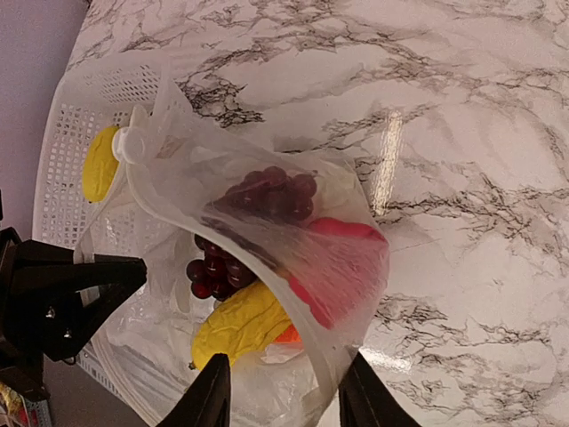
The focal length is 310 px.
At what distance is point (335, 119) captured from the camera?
12.91 inches

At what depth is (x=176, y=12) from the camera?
0.421m

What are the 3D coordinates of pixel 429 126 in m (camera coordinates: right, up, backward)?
(0.162, 0.089, -0.290)

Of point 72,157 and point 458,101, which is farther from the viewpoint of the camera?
point 72,157

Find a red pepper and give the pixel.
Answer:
(342, 258)

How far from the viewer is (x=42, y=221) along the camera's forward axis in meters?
0.392

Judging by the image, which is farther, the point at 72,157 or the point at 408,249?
the point at 72,157

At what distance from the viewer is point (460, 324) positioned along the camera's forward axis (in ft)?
0.896

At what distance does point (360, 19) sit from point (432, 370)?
420 mm

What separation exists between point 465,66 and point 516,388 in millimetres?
377

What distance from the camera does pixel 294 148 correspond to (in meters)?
0.344

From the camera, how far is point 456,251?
0.279m

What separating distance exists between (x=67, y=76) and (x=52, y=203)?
0.661 ft

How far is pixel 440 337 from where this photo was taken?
28.1 cm

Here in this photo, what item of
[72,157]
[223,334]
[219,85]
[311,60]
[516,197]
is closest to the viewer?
[223,334]

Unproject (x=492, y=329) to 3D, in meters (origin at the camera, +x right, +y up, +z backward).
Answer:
(0.233, -0.128, -0.259)

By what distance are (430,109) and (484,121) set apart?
6.2 cm

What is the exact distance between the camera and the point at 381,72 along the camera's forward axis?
0.309m
